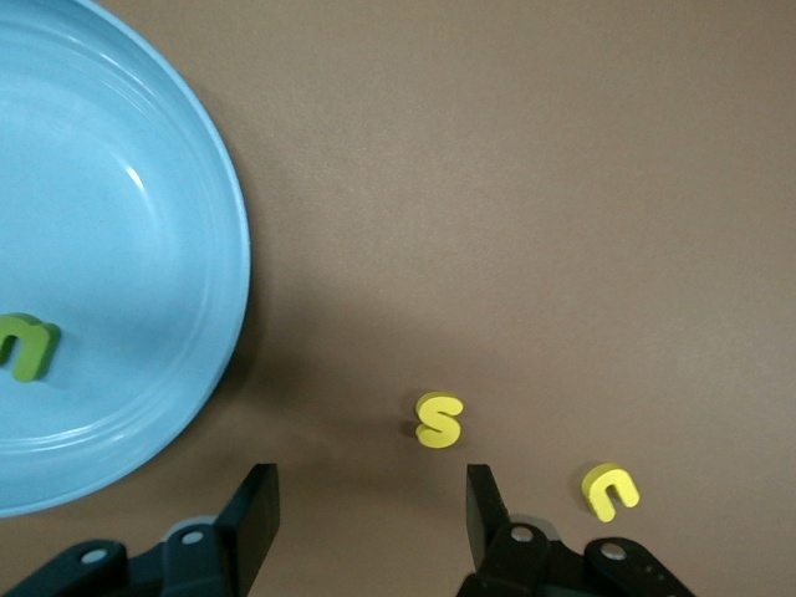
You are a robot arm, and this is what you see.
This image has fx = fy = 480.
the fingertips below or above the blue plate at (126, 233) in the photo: below
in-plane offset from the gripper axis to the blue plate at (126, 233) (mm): left by 101, up by 88
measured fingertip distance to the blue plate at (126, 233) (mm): 139
